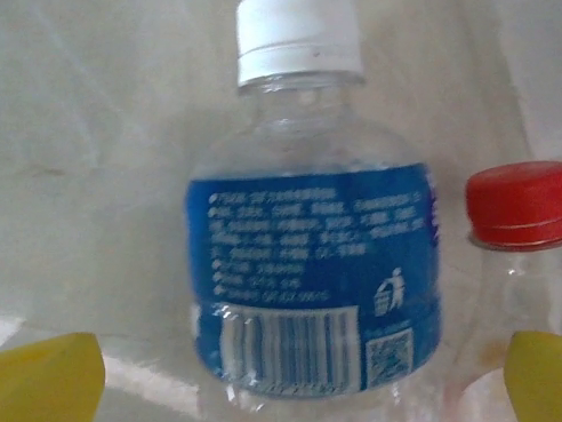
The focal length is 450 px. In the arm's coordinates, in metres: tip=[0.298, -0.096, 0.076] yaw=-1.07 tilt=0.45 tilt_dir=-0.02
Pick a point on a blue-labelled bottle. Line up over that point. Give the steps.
Blue-labelled bottle: pixel (312, 277)
Going straight down, the gripper lands at: (303, 356)
Error right in the picture ≈ 0.001 m
Error up in the picture ≈ 0.018 m
Picture right, in the arm's axes = (cos(yaw), sin(yaw)) = (cos(-1.07), sin(-1.07)) = (0.480, -0.877)
Picture up, in the arm's axes = (-sin(yaw), cos(yaw)) = (0.877, 0.480)
Move = error right × picture right + error up × picture up = 0.001 × (0.480, -0.877) + 0.018 × (0.877, 0.480) = (0.016, 0.008) m
Target = tip + move = (0.298, -0.096) + (0.016, 0.008) = (0.314, -0.088) m
Distance to move = √(0.016² + 0.008²) = 0.018 m
Already lined up (within 0.02 m)? 0.018 < 0.02, so yes
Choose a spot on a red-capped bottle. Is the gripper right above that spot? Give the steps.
Red-capped bottle: pixel (523, 208)
Going straight down, the gripper lands at: (303, 356)
Error right in the picture ≈ 0.064 m
Error up in the picture ≈ 0.027 m
Picture right, in the arm's axes = (cos(yaw), sin(yaw)) = (cos(-1.07), sin(-1.07)) = (0.480, -0.877)
Picture up, in the arm's axes = (-sin(yaw), cos(yaw)) = (0.877, 0.480)
Move = error right × picture right + error up × picture up = 0.064 × (0.480, -0.877) + 0.027 × (0.877, 0.480) = (0.054, -0.043) m
Target = tip + move = (0.298, -0.096) + (0.054, -0.043) = (0.352, -0.139) m
Distance to move = √(0.054² + (-0.043)²) = 0.069 m
Lined up (within 0.02 m)? 0.069 ≥ 0.02, so no
